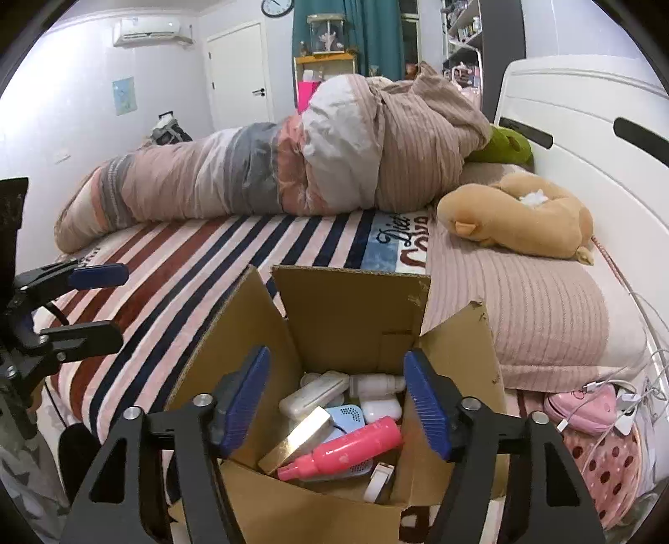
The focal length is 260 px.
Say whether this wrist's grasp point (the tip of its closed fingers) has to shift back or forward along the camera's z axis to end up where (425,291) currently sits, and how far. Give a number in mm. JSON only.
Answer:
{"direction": "forward", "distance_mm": 58}

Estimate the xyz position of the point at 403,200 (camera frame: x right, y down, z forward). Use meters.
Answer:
(0.172, -0.211, 0.597)

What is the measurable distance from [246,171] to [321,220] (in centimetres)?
23.4

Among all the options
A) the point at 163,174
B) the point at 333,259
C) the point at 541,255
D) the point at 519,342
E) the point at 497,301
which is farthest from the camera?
the point at 163,174

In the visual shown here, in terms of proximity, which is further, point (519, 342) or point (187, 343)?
point (187, 343)

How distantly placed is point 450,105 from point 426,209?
0.972 ft

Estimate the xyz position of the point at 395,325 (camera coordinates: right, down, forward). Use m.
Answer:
(0.054, 0.035, 0.222)

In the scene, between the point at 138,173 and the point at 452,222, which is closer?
the point at 452,222

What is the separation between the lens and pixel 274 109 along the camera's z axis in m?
2.566

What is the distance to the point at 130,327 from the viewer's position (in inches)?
15.08

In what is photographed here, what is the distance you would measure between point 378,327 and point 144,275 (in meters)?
0.578

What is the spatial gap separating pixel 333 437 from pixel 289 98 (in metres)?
3.295

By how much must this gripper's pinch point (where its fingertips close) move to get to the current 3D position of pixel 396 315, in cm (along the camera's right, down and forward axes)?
(5.2, -1.1, 8.5)

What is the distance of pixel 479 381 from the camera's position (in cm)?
13.4

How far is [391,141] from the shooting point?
1.563 ft

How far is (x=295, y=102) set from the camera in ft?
8.094

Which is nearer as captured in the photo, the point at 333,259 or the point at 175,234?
the point at 333,259

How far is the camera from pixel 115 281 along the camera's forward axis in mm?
157

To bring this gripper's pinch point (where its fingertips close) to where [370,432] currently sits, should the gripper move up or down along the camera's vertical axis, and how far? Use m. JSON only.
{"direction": "down", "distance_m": 0.098}

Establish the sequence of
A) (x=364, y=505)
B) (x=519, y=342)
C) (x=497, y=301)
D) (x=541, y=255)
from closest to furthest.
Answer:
(x=364, y=505), (x=519, y=342), (x=497, y=301), (x=541, y=255)

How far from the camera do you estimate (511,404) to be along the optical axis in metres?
0.263

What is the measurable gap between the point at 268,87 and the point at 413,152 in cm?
299.4

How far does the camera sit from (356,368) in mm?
283

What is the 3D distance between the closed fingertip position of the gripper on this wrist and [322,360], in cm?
16.8

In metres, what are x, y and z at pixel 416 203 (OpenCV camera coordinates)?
(0.209, -0.208, 0.609)

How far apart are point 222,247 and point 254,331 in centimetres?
43.7

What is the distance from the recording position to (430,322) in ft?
1.097
